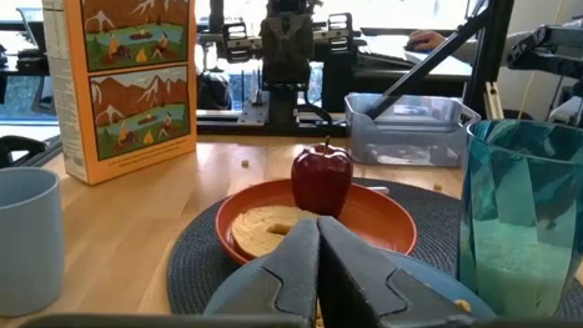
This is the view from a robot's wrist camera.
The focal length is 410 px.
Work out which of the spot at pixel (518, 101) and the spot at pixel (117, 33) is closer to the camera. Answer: the spot at pixel (117, 33)
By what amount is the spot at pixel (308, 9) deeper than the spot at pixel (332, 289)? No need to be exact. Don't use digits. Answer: fifty-two centimetres
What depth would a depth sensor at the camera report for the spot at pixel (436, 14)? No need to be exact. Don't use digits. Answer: three hundred forty-nine centimetres
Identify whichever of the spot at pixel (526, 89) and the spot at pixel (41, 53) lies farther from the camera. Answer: the spot at pixel (526, 89)
